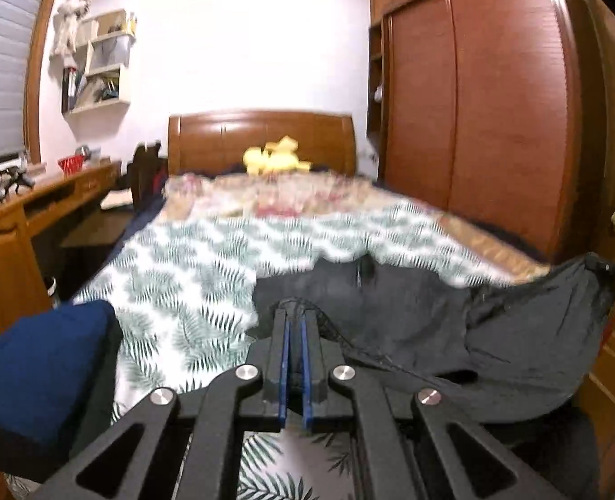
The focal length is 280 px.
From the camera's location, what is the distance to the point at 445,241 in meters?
0.90

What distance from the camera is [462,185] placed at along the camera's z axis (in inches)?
47.18

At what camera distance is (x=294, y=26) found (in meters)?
1.70

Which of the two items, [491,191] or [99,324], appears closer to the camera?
[99,324]

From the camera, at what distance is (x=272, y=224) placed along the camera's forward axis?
3.415 feet

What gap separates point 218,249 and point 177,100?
1.60 metres

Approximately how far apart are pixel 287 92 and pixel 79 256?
1831 millimetres

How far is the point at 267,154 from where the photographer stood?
182.3cm

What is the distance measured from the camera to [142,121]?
1.67 meters

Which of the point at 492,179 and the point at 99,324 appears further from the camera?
the point at 492,179

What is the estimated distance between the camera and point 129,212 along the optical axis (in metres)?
1.33

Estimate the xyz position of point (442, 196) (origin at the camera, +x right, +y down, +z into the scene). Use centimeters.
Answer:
(73.7, -28.6, 136.0)

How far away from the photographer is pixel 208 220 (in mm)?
1063

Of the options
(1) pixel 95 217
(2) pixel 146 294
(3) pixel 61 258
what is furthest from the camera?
(1) pixel 95 217

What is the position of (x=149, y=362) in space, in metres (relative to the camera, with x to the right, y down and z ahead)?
(-0.258, 0.187, 0.373)

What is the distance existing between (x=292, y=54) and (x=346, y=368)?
7.659 ft

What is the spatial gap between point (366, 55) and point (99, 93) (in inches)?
85.03

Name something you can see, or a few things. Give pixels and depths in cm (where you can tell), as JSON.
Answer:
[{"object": "wardrobe", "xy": [501, 117], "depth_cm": 86.9}, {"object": "black jacket", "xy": [501, 329]}, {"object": "wooden headboard", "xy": [260, 140], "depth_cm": 189.3}, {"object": "bed", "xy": [191, 289], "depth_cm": 59.4}]
